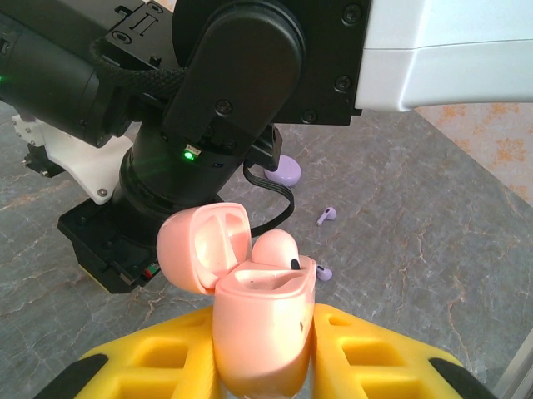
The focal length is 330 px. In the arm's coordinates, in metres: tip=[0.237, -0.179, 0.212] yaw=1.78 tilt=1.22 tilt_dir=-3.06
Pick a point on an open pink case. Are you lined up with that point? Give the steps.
Open pink case: pixel (259, 344)
Spot straight below the gripper: (266, 321)
Error right in the picture ≈ -0.009 m
Error up in the picture ≈ -0.015 m
Picture right, in the arm's axes = (cos(yaw), sin(yaw)) = (cos(1.78), sin(1.78)) = (-0.208, 0.978)
Picture up, in the arm's axes = (-sin(yaw), cos(yaw)) = (-0.978, -0.208)
Move = error right * picture right + error up * picture up = -0.009 * (-0.208, 0.978) + (-0.015) * (-0.978, -0.208) = (0.017, -0.006) m
Target = tip + move = (0.237, -0.179) + (0.017, -0.006) = (0.254, -0.185) m
Distance to move = sqrt(0.017^2 + (-0.006)^2) = 0.018 m
Lined up (within 0.02 m)? 0.018 < 0.02, so yes
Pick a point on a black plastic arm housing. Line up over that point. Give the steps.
Black plastic arm housing: pixel (145, 34)
Spot straight below the gripper: (266, 321)
Error right in the picture ≈ -0.061 m
Error up in the picture ≈ 0.105 m
Picture right, in the arm's axes = (cos(yaw), sin(yaw)) = (cos(1.78), sin(1.78)) = (-0.208, 0.978)
Picture up, in the arm's axes = (-sin(yaw), cos(yaw)) = (-0.978, -0.208)
Move = error right * picture right + error up * picture up = -0.061 * (-0.208, 0.978) + 0.105 * (-0.978, -0.208) = (-0.090, -0.081) m
Target = tip + move = (0.237, -0.179) + (-0.090, -0.081) = (0.147, -0.260) m
Distance to move = sqrt((-0.090)^2 + (-0.081)^2) = 0.121 m
Already lined up (within 0.02 m)? 0.121 >= 0.02, so no
